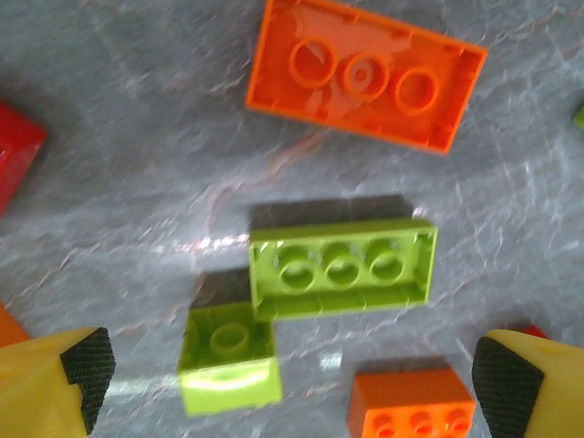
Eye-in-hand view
Q: In the horizontal range covered by the upturned long orange brick near <366, 66> and the small lime brick near <227, 357>, is the upturned long orange brick near <366, 66> at the right or left end?
A: Right
Q: Plotting raw top-origin pixel (x, y) centers on a standard y-up chart, which point sits nearer the chart's bottom, the small lime brick near <227, 357> or the long lime brick near <342, 269>?
A: The long lime brick
Q: If columns are counted from the image's left edge, is the upturned long orange brick near <366, 66>'s column number minus the small lime brick near <227, 357>'s negative or positive?
A: Positive
Q: Where would you grab the orange studded brick near <413, 409>, its left or right side, to pull it out toward the nearest side edge of the image?
A: Right
